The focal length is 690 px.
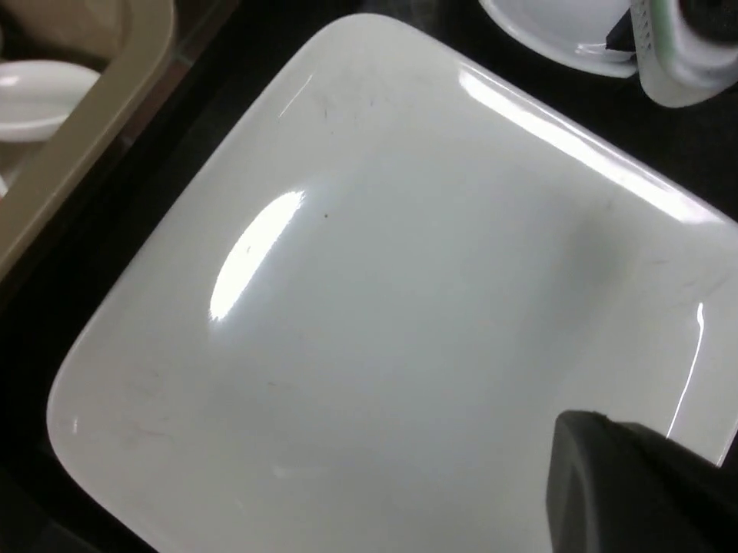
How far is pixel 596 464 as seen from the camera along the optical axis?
86mm

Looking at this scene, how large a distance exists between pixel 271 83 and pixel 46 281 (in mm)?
124

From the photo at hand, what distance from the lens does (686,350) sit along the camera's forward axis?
298mm

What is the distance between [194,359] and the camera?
27.5 cm

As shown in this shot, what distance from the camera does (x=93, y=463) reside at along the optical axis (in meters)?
0.257

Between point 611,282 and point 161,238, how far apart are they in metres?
0.191

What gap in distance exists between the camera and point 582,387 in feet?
0.956

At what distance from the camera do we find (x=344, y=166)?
0.991 feet

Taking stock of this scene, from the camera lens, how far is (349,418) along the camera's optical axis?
27.8 cm

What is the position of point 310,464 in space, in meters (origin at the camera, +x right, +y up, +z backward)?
(-0.023, -0.074, -0.272)

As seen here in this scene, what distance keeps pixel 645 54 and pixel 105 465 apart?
0.259m

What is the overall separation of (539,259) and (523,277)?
1.1 cm

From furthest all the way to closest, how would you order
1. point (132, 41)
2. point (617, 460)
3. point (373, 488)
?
point (373, 488) → point (132, 41) → point (617, 460)

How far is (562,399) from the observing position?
290mm

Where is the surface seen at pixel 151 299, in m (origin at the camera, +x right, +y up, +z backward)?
(-0.087, -0.009, -0.274)

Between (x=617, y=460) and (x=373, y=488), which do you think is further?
(x=373, y=488)

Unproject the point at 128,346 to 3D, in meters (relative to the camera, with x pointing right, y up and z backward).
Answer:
(-0.094, -0.028, -0.269)

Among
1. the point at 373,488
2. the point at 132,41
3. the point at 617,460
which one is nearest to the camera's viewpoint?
the point at 617,460

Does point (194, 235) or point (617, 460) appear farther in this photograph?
point (194, 235)

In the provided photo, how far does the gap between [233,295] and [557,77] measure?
7.13 inches

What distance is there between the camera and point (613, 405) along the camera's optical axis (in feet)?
0.954

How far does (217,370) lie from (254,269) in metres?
0.044
